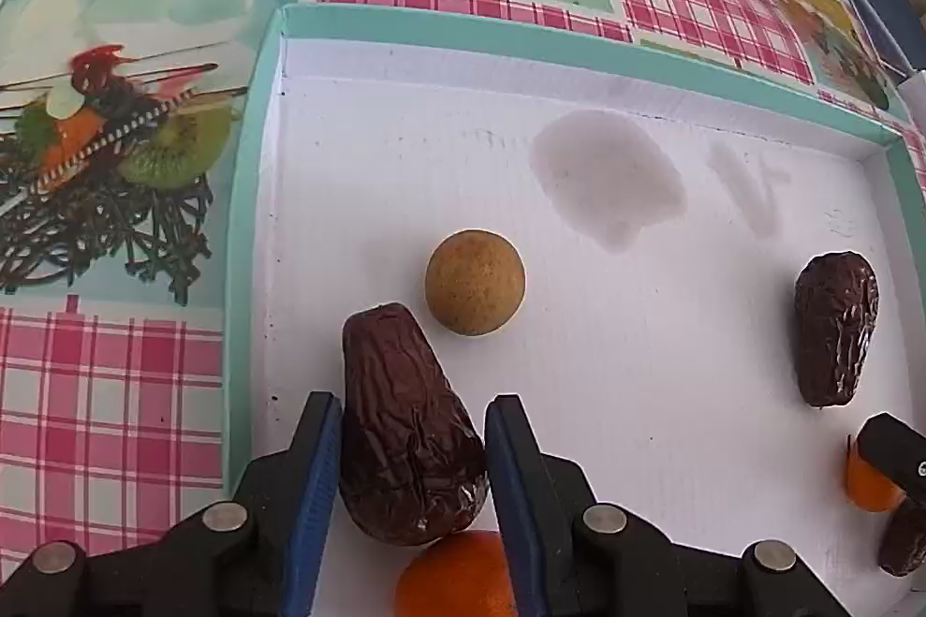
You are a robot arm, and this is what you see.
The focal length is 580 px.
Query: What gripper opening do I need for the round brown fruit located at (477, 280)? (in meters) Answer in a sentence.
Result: It's about 0.024 m across.
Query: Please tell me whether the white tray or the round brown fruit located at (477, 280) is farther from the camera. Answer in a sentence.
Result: That's the white tray.
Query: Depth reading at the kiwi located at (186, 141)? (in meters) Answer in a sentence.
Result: The depth is 0.157 m.
